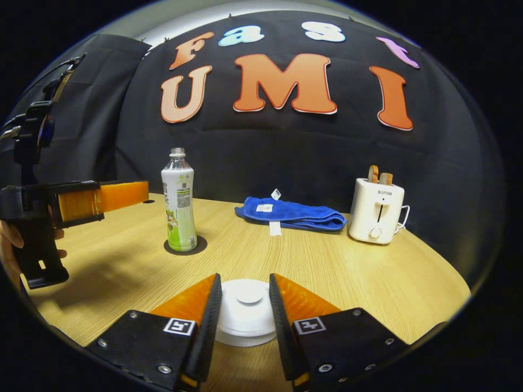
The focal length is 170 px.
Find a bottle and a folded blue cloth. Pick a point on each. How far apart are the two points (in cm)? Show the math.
Bottle: pixel (178, 201), depth ≈ 29.0 cm
Folded blue cloth: pixel (293, 213), depth ≈ 48.7 cm
Offset in the image plane ≈ 26.2 cm
Depth offset = 48.7 − 29.0 = 19.7 cm
Distance = √(offset in the image plane² + depth offset²) = √(26.2² + 19.7²) = 32.8 cm
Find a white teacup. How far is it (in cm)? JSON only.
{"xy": [247, 326], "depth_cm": 9.5}
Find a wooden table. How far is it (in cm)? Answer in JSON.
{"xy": [355, 277], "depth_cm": 21.5}
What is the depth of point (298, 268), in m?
0.263
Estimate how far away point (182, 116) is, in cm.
63.0
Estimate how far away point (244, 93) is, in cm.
52.6
